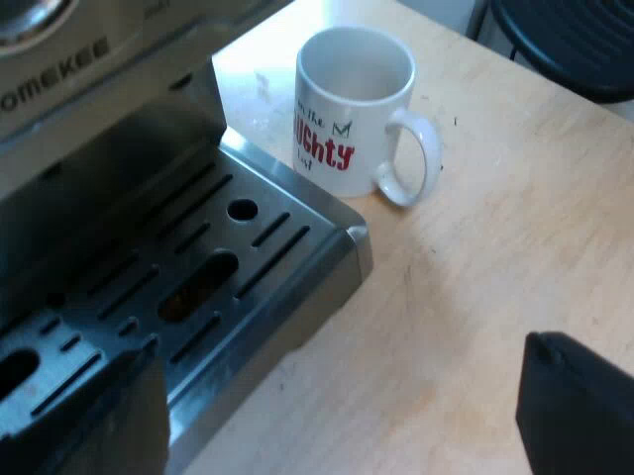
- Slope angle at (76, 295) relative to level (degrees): 1
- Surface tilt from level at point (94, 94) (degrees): 89
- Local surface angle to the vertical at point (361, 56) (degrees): 11
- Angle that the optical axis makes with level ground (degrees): 53
